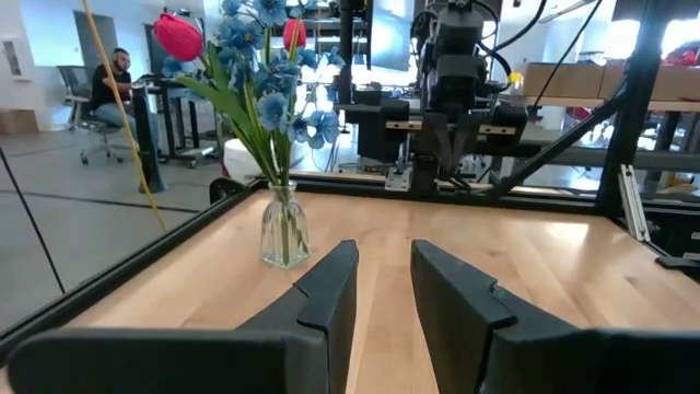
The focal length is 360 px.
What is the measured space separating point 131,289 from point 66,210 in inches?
137.01

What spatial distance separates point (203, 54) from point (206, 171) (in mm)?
4424

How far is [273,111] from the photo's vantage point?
360 mm

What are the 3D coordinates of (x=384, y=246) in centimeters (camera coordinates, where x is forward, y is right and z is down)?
(56.4, 5.0, 7.2)

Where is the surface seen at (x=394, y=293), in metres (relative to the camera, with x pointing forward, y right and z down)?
(0.439, 0.051, 0.114)

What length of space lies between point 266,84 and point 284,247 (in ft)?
0.717

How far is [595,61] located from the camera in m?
2.288

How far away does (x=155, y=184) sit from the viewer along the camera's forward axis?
12.453ft

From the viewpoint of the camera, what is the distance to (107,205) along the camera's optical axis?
3.262 m

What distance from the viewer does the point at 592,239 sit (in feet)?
2.029

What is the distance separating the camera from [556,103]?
2.319m

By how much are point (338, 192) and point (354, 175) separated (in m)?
0.101

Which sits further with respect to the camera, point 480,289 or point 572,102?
point 572,102

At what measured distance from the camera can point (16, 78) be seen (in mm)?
4626

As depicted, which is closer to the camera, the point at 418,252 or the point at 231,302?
the point at 418,252

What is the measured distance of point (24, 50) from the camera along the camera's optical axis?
4.605 m

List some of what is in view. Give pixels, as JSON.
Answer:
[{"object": "seated person", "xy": [119, 80]}]

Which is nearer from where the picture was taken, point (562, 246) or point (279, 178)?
point (279, 178)
